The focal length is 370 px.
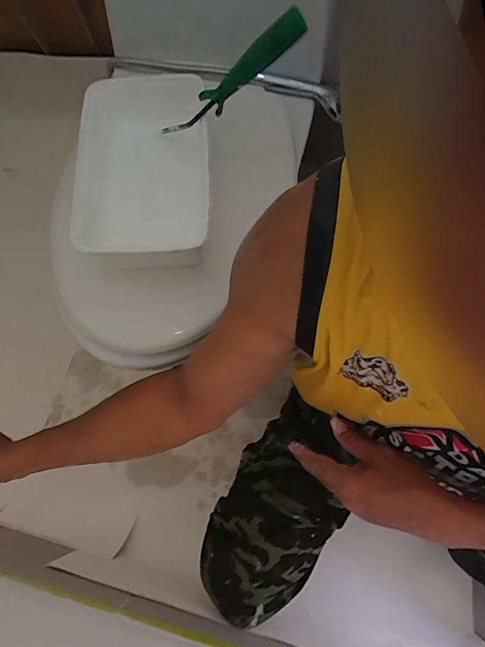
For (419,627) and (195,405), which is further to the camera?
(419,627)

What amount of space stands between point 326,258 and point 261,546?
488 millimetres

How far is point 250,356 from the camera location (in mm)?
344

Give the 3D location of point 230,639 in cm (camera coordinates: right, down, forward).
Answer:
(-1.7, 44.5, 53.0)

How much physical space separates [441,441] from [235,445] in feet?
1.927

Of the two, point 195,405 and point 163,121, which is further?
point 163,121

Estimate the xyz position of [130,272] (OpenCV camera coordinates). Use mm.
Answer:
(-151, -69, 504)

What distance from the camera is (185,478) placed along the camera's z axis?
0.830m

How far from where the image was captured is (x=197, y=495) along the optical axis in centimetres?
81.2

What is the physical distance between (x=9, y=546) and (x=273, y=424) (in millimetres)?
526

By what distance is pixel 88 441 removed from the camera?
46.4cm

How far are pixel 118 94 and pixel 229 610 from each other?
79.3 cm

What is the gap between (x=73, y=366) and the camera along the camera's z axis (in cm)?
93.5

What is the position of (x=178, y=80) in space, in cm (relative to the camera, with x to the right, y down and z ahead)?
(-9.1, -34.7, 53.3)

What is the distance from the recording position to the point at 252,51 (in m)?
0.410

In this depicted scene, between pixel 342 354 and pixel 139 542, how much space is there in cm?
69.3

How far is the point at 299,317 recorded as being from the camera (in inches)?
10.68

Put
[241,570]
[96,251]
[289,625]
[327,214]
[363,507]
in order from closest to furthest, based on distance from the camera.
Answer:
1. [327,214]
2. [363,507]
3. [96,251]
4. [241,570]
5. [289,625]

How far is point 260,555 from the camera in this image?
1.819 ft

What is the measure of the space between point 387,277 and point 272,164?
0.476 m

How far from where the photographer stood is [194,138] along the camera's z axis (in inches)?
20.16

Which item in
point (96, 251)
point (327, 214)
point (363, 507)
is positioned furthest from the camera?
point (96, 251)

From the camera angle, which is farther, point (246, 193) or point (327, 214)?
point (246, 193)
